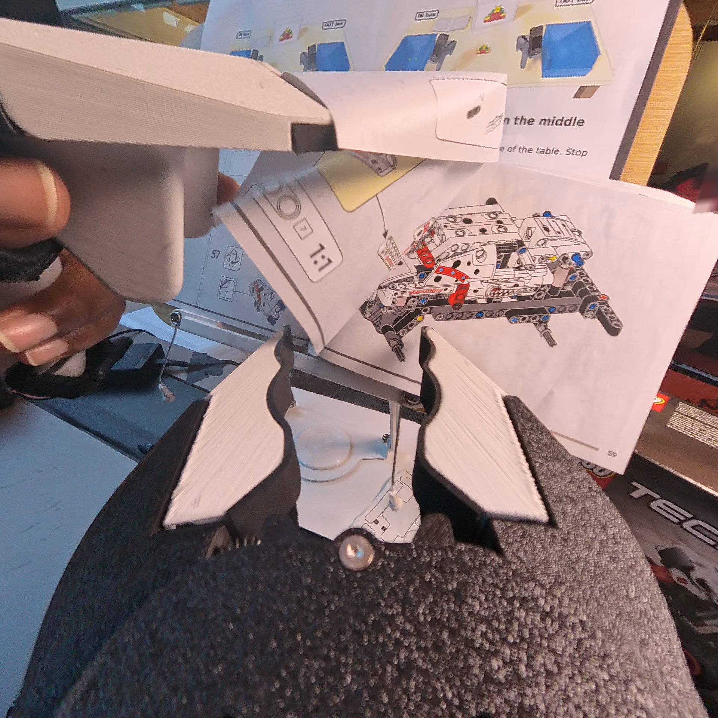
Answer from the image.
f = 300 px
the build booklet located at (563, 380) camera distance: 15.1 cm
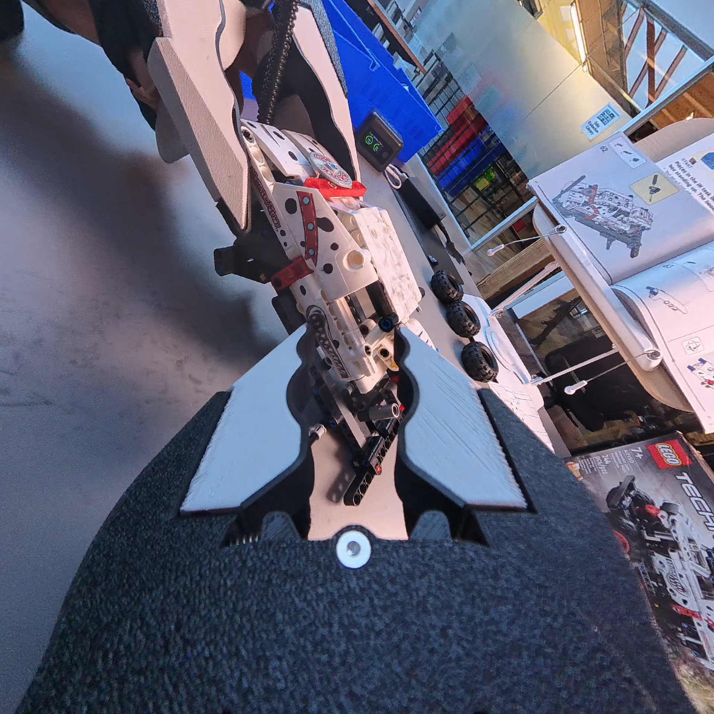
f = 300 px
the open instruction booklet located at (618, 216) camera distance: 38.7 cm
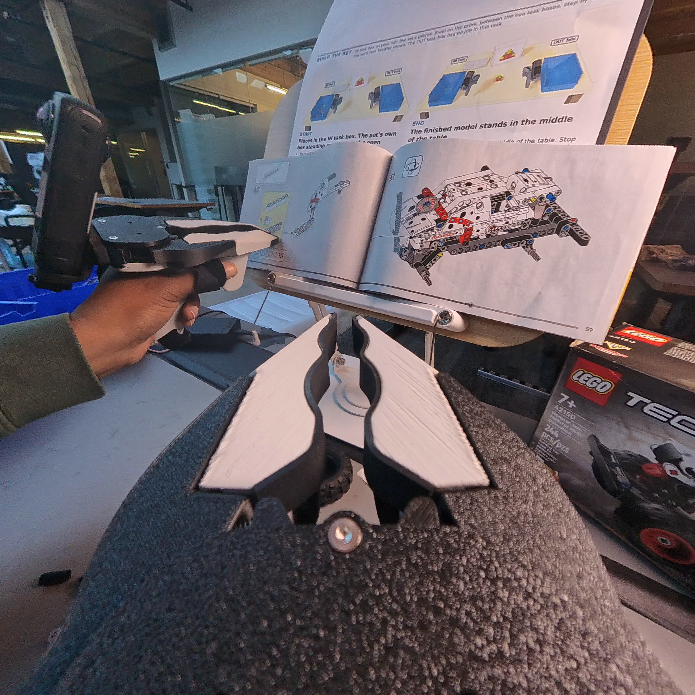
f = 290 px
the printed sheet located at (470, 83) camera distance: 23.5 cm
